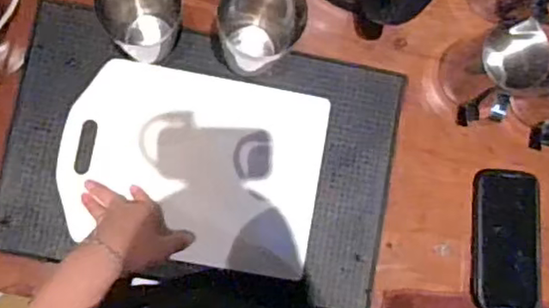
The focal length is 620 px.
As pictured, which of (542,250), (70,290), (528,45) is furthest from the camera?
(542,250)

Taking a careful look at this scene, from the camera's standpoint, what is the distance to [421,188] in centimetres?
74.3

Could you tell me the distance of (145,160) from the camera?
0.697 meters

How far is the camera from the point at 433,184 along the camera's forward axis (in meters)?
0.749

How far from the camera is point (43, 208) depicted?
27.29 inches

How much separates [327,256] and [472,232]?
0.577 ft

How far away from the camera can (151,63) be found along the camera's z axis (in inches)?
27.60

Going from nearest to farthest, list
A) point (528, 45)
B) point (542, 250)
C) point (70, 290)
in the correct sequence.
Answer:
1. point (70, 290)
2. point (528, 45)
3. point (542, 250)

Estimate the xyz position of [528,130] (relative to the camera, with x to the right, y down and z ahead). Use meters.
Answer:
(0.308, -0.028, 0.761)

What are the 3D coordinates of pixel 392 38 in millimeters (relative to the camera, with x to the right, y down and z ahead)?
(143, -141, 757)

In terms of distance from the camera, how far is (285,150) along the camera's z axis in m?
0.712

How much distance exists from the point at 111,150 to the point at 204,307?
0.211 m

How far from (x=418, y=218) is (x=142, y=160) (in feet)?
1.077

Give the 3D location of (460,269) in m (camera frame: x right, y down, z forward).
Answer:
(0.222, 0.139, 0.750)

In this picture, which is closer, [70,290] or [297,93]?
[70,290]

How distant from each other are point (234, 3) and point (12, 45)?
0.300 meters

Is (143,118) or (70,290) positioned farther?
(143,118)

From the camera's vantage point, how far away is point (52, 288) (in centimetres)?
50.4

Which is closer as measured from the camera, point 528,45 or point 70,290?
point 70,290

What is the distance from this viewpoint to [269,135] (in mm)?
713

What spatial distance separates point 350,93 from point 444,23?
0.176 meters

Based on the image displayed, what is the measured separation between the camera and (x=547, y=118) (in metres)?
0.751

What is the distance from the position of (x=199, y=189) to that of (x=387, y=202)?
0.724 feet
